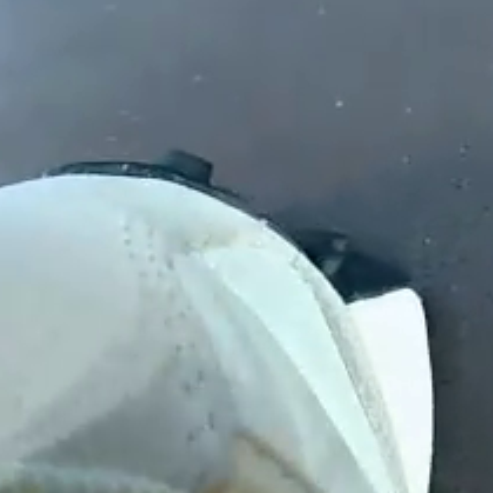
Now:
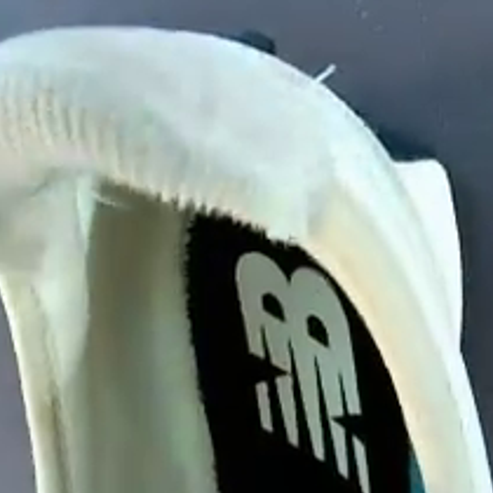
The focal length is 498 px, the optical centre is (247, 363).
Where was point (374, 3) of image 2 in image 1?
[350, 89]
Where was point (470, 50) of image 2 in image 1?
[456, 143]
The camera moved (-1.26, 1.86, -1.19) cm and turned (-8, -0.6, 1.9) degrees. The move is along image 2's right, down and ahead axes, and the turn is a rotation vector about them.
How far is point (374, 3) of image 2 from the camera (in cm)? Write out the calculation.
Match in image 1: (350, 89)
Lens distortion: too large to triangulate
Estimated depth ≈ 12.6 cm
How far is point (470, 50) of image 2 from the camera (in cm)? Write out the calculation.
Match in image 1: (456, 143)
Lens distortion: too large to triangulate
Estimated depth ≈ 12.0 cm
